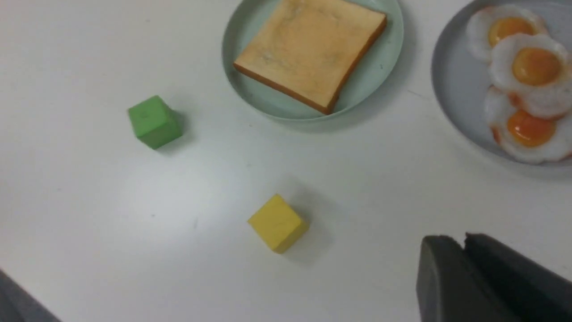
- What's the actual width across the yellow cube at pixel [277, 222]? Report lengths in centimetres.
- Roughly 4.2 cm
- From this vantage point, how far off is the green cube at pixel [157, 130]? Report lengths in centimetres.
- Roughly 40.0 cm
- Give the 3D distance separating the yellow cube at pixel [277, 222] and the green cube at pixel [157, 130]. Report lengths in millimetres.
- Roughly 157 mm
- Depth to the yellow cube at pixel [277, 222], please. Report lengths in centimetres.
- Roughly 34.1 cm
